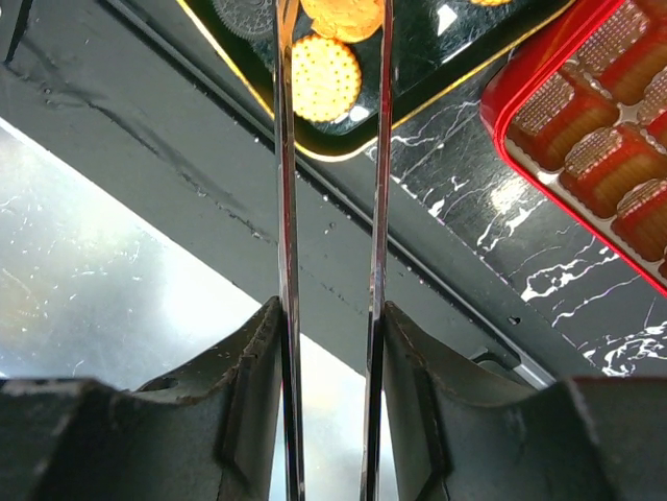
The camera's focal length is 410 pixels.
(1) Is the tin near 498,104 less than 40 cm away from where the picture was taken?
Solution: Yes
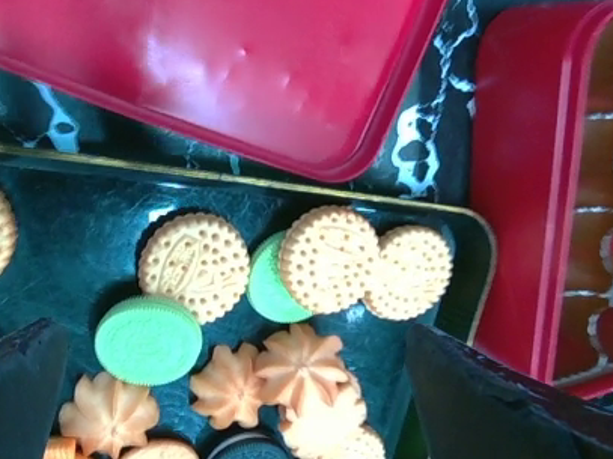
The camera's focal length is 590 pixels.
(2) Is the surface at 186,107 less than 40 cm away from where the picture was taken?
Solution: Yes
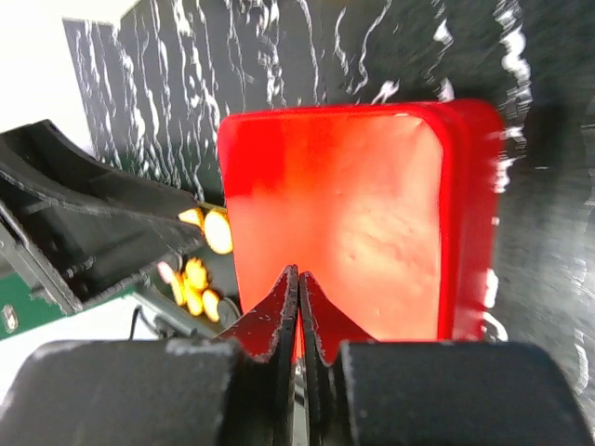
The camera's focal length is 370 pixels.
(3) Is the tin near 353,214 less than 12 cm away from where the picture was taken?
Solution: No
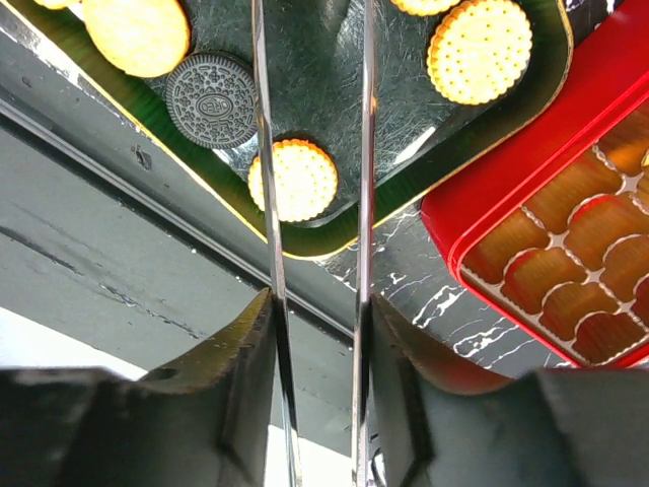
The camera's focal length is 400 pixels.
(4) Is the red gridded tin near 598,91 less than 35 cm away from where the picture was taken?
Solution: Yes
